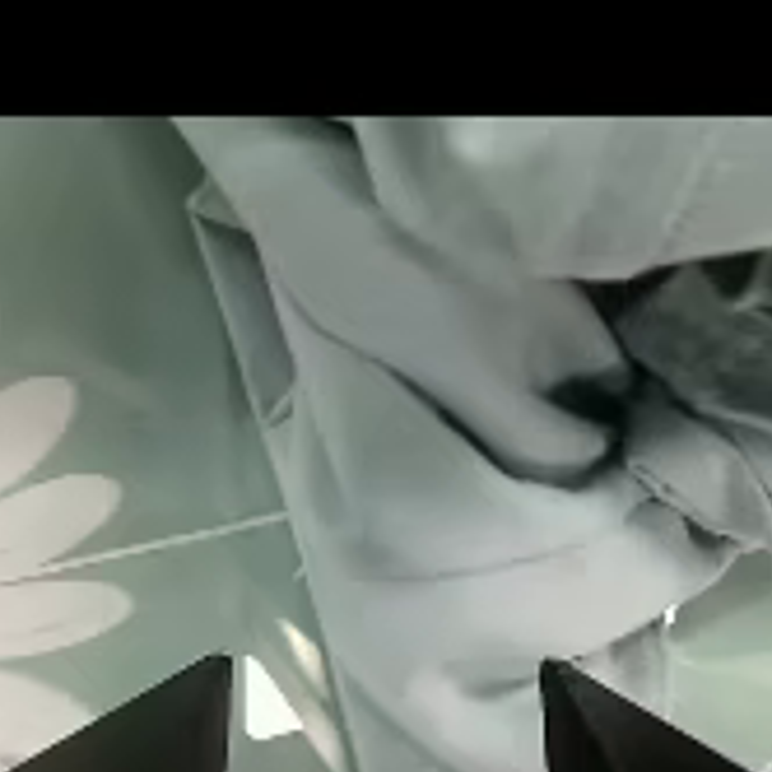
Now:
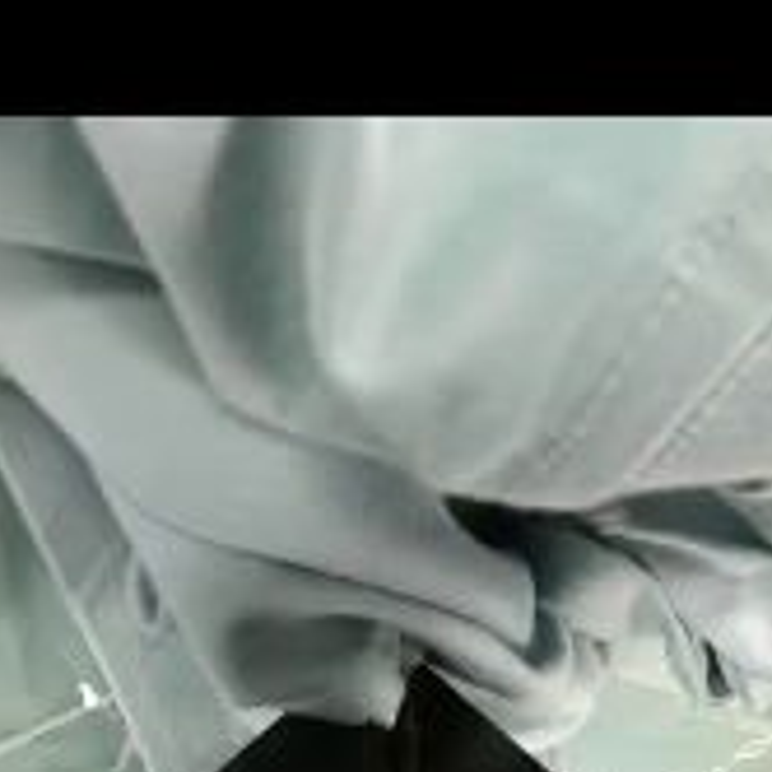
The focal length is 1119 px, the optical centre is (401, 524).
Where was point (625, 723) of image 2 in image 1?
[754, 652]
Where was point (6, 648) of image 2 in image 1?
[219, 449]
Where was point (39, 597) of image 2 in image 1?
[247, 411]
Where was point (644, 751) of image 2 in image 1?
out of view
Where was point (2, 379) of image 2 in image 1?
[236, 220]
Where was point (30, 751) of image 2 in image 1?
[229, 542]
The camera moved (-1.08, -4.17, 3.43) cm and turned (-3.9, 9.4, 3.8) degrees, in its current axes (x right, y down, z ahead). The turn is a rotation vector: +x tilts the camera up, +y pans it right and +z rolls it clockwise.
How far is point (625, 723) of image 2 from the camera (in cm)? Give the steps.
Match in image 1: (754, 652)
Lens distortion: small
Corrected for the turn = (754, 652) rotated by (3.9, -9.4, -3.8) degrees = (564, 555)
Shift in y = 555 - 723 = -168 px
Pixels from centre = 555 - 524 = 31 px
Depth = (focal length * move down - pixels from centre * move ahead) / shift = (1119 * (-4.17) - 31 * 3.43) / (-168) = (-4666.23 - 106.33) / (-168) = -4772.56 / (-168) = 28.4 cm
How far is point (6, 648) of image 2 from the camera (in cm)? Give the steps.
Match in image 1: (219, 449)
Lens distortion: small
Corrected for the turn = (219, 449) rotated by (3.9, -9.4, -3.8) degrees = (14, 386)
Shift in y = 386 - 648 = -262 px
Pixels from centre = 386 - 524 = -138 px
Depth = (focal length * move down - pixels from centre * move ahead) / shift = (1119 * (-4.17) - (-138) * 3.43) / (-262) = (-4666.23 - (-473.34)) / (-262) = -4192.89 / (-262) = 16.0 cm
